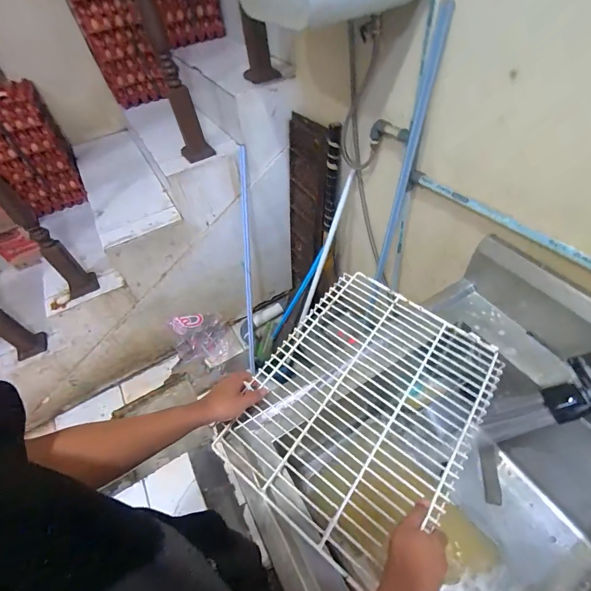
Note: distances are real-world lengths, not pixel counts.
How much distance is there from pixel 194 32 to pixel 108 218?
2.969 ft

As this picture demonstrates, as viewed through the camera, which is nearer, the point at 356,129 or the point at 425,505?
the point at 425,505

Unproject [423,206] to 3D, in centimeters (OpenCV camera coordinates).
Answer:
(33.7, -23.2, 83.7)

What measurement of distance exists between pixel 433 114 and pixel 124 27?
1.207 metres

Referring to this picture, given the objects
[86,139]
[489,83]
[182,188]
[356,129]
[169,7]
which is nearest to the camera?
[489,83]

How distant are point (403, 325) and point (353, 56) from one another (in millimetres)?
631

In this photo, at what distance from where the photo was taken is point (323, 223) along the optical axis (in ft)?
4.076

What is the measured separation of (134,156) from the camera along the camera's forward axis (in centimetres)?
145.1

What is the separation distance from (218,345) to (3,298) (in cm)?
110.4

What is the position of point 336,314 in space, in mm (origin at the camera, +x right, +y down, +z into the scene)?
(93, 43, 727)

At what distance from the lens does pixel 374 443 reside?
575 millimetres

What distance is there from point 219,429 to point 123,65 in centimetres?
146.3

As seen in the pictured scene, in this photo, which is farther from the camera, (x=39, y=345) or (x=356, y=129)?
(x=39, y=345)

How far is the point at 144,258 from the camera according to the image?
1197mm

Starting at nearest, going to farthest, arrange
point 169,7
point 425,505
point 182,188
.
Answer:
point 425,505 → point 182,188 → point 169,7

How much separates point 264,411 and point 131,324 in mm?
928

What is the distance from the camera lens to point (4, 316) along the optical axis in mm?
1147

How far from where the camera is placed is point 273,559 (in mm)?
487

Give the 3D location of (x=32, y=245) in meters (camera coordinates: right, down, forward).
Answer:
(-1.129, -0.215, 1.395)

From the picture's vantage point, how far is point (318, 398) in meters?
0.641

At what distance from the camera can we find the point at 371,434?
0.586m

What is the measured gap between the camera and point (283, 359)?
658 mm
